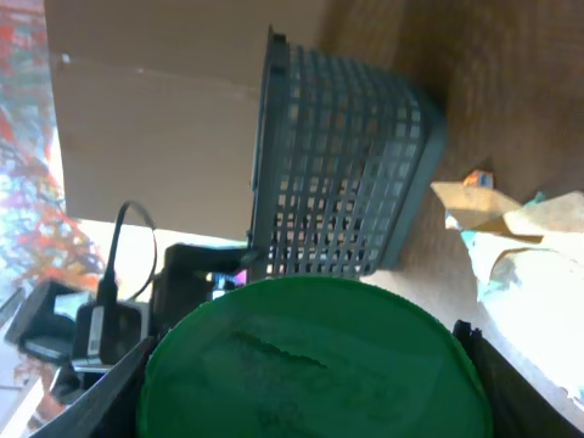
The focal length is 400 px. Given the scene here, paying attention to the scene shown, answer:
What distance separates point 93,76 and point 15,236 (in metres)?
2.882

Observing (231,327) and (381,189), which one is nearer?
(231,327)

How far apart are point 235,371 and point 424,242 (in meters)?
0.600

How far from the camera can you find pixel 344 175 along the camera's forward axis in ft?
1.975

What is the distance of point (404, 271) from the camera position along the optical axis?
69.6 centimetres

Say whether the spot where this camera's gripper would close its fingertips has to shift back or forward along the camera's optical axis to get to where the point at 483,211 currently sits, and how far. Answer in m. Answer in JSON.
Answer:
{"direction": "forward", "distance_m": 0.204}

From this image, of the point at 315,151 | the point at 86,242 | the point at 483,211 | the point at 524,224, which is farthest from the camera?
the point at 86,242

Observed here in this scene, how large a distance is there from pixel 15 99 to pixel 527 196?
324.0 cm

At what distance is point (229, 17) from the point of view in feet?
2.807

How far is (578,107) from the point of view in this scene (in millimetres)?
338

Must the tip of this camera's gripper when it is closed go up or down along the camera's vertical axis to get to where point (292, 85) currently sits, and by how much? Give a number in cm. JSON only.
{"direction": "up", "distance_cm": 21.4}

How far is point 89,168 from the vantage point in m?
1.026

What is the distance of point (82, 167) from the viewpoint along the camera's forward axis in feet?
3.369

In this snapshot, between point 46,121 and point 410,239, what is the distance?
115.48 inches

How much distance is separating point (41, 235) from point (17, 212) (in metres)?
0.241

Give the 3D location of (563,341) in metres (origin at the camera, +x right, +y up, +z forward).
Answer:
(0.197, -0.089, 0.277)

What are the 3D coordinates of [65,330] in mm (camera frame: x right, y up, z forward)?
(-193, -95, 342)

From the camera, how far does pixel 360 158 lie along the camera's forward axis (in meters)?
0.586

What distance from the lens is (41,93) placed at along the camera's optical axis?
270.0 cm

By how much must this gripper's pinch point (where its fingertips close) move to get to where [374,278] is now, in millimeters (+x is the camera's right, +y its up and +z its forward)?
(179, -95, 770)

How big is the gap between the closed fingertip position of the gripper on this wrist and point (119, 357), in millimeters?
235

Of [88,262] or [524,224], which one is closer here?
[524,224]

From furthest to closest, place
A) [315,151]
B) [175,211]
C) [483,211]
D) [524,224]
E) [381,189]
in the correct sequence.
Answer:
[175,211] → [381,189] → [315,151] → [483,211] → [524,224]

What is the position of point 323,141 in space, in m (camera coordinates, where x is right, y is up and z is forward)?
(0.045, 0.110, 0.562)

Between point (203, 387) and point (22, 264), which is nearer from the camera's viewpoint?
point (203, 387)

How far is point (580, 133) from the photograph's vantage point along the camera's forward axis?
33.4 cm

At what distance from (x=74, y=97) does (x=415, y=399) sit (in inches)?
42.36
